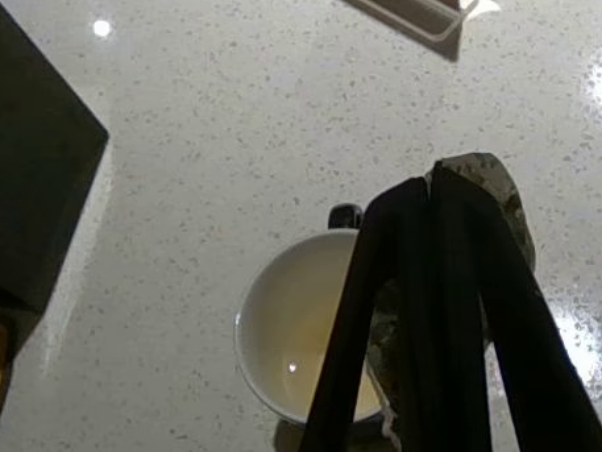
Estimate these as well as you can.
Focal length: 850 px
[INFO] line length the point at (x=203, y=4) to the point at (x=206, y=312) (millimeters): 234
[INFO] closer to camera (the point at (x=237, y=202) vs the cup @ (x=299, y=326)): cup @ (x=299, y=326)
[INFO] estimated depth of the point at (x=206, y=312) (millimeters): 505
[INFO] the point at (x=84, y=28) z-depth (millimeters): 635
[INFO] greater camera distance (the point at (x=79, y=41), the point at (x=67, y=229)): point at (x=79, y=41)
